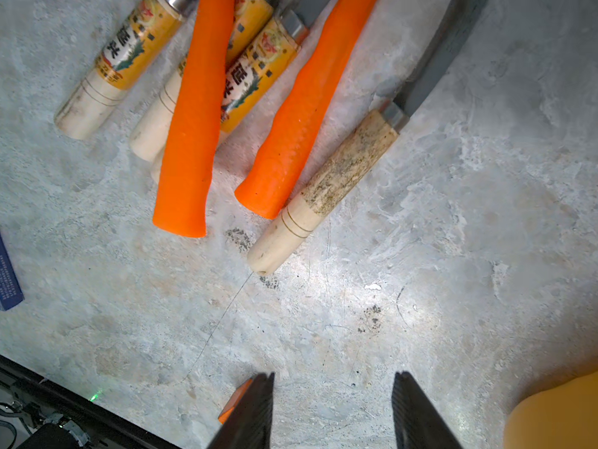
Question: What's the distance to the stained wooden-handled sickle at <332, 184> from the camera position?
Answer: approx. 16.5 cm

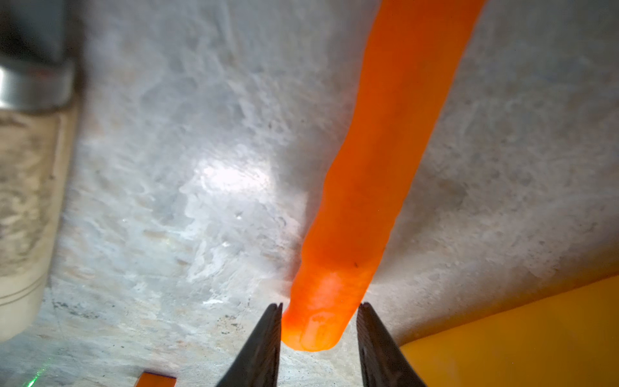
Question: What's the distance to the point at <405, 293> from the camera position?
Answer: approx. 10.6 cm

